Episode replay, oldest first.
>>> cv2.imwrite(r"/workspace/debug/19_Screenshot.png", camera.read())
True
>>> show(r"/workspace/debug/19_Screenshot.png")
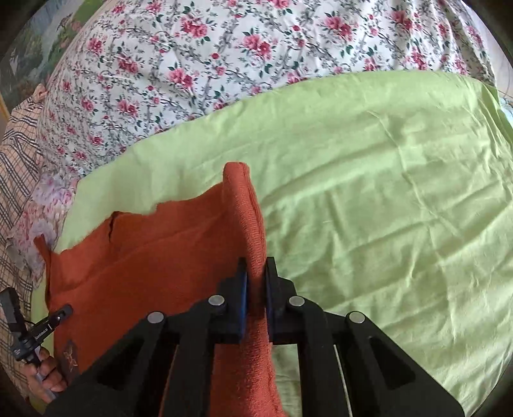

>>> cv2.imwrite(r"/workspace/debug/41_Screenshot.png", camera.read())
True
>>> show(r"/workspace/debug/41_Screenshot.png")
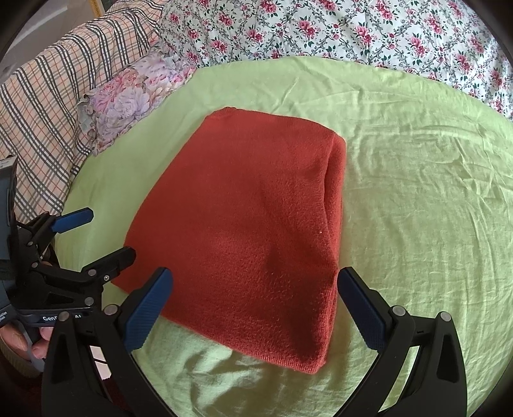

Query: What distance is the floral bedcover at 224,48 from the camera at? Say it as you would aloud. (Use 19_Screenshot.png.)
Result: Twenty-five centimetres
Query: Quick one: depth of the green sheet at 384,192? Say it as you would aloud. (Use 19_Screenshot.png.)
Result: Sixteen centimetres
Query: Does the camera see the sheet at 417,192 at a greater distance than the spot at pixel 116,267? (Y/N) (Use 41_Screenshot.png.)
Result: Y
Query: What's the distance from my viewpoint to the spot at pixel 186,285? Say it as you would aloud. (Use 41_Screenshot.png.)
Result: Sixteen centimetres
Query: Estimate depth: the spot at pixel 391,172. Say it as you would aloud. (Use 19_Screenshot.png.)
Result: Sixteen centimetres
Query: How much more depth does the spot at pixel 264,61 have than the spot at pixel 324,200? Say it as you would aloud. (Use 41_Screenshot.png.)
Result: Twenty-six centimetres
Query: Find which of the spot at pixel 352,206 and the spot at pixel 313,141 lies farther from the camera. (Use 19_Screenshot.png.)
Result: The spot at pixel 313,141
